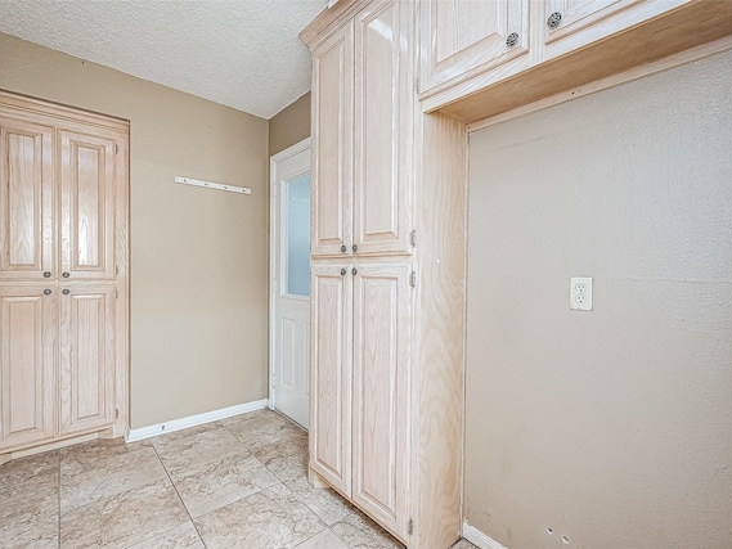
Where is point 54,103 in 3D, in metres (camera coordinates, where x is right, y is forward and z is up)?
(-1.96, 2.31, 1.08)

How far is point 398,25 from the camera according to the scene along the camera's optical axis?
1.44 metres

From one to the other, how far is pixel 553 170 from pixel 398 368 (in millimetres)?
983

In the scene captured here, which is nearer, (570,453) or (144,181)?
(570,453)

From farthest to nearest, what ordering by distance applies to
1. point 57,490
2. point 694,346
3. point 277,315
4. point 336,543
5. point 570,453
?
point 277,315, point 57,490, point 336,543, point 570,453, point 694,346

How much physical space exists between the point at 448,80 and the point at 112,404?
2.93 meters

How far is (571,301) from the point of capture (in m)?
1.24

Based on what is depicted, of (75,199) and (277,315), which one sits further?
(277,315)

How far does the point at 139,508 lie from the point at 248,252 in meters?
1.85

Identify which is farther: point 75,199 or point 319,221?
point 75,199

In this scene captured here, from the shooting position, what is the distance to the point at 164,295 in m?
2.67

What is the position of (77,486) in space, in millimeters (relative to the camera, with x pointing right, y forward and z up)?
(-1582, 2012, -1170)

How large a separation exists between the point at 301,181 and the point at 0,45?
1.85 meters

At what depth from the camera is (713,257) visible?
37.4 inches

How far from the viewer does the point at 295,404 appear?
9.28ft

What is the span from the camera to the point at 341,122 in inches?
68.3

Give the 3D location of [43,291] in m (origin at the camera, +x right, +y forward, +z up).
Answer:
(-2.05, 2.34, -0.11)

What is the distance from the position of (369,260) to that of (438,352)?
1.64 ft

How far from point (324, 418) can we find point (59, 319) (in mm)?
1916

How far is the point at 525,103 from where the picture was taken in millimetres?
1350

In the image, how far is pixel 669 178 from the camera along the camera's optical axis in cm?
103

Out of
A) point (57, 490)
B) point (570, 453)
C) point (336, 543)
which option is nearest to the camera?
point (570, 453)

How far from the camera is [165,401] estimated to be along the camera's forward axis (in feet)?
8.78
